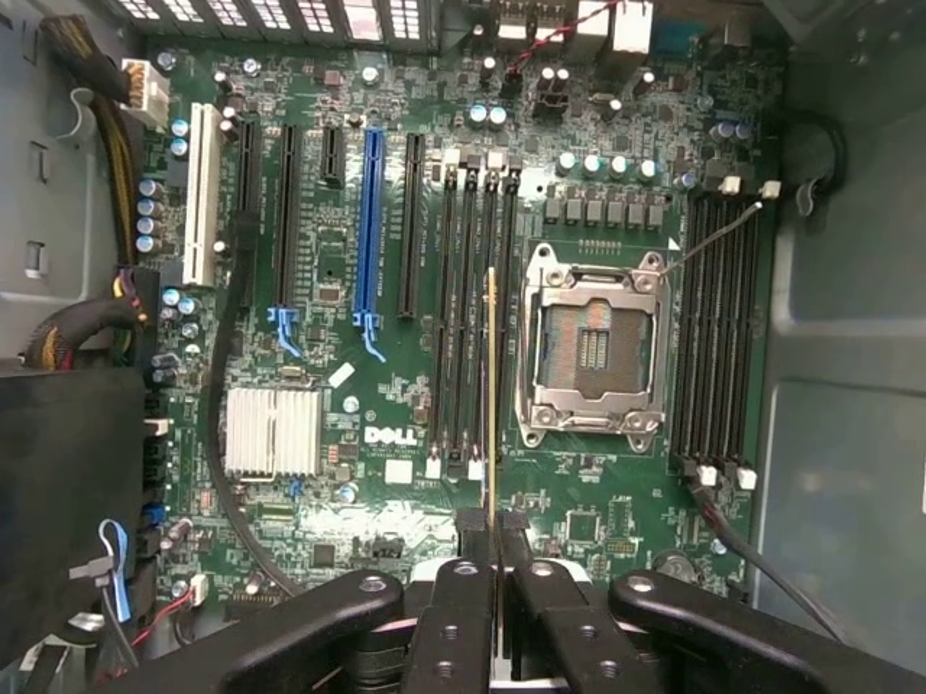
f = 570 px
**Is the silver finned heatsink seen at (275,425)'s width under 0.03 m?**
no

**how far the motherboard seen at (397,177) from the silver finned heatsink seen at (275,425)
In meters, please. Round it.**
0.14

**How much distance separates the camera from the motherboard seen at (397,177) in meters? Round it.**
0.29

